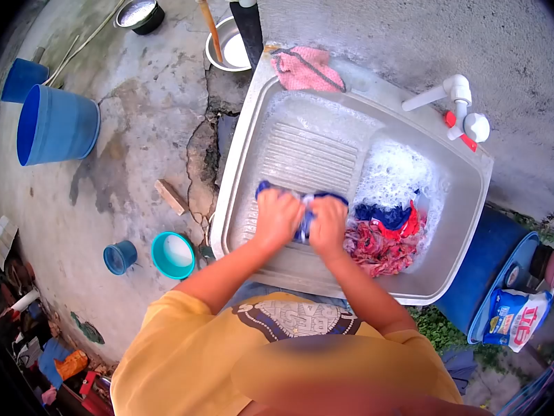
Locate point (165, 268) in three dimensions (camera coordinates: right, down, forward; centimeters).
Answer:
(-76.0, 41.2, 127.3)

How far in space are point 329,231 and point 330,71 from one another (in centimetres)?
33.2

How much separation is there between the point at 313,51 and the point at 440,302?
3.223ft

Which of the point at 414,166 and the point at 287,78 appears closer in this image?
the point at 287,78

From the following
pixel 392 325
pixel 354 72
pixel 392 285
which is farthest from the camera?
pixel 392 285

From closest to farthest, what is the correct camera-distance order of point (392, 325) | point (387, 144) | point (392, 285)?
point (392, 325) < point (387, 144) < point (392, 285)

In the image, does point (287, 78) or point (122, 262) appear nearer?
point (287, 78)

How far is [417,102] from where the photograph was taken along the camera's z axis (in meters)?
0.349

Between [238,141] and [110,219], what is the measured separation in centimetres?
152.8

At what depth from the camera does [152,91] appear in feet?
3.788

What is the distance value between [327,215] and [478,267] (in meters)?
0.620

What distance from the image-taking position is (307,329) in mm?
270

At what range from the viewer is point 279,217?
1.429 feet

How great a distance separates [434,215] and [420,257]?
6.71 inches

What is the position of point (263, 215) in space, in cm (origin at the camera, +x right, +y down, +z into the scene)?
(-3.0, 1.6, 45.9)

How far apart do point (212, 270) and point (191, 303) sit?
8.8cm

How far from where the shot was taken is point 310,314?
0.295 m

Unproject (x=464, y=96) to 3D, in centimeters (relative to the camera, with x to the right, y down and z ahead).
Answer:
(28.7, -17.0, 19.4)

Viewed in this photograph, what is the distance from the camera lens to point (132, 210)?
1.344 metres

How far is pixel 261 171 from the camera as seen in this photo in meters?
0.501

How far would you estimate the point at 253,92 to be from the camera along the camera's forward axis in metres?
0.402

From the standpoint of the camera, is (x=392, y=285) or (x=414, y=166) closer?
(x=414, y=166)

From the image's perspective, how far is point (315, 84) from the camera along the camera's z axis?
15.29 inches
